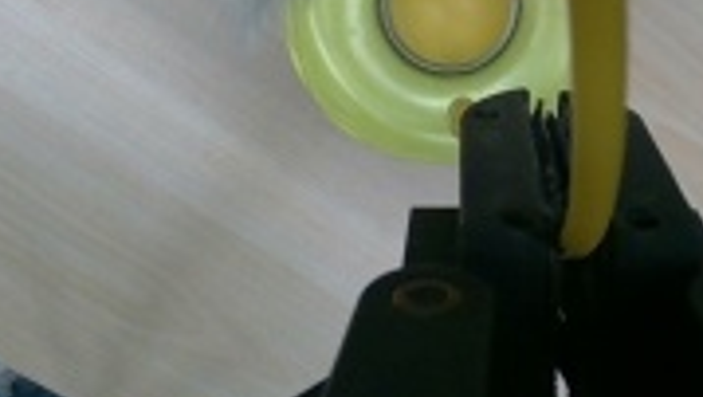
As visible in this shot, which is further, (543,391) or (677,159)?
(677,159)

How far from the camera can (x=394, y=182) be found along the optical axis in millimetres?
373

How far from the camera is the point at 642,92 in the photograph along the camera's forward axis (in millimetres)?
358

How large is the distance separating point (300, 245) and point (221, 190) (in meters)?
0.042

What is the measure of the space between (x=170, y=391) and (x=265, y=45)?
0.166 metres

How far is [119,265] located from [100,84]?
80 mm

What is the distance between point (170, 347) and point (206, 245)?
2.06 inches

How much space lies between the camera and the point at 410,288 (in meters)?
0.076

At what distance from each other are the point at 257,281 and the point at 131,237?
56 mm

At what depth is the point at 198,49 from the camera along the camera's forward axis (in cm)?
35.2

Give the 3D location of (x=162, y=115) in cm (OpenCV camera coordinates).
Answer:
(-7.6, -3.5, 36.2)

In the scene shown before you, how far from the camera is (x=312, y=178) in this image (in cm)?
37.3

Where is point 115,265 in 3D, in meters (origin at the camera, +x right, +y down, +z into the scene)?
(-0.099, 0.027, 0.388)

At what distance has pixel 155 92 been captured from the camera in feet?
1.177

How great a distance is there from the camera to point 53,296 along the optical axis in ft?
1.289

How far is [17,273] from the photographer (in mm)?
388

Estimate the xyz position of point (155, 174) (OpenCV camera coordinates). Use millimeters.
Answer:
(-80, -11, 372)

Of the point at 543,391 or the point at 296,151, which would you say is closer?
the point at 543,391

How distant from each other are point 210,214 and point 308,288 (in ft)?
0.179

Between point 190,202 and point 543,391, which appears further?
point 190,202

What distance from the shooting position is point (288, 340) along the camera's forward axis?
0.401 metres
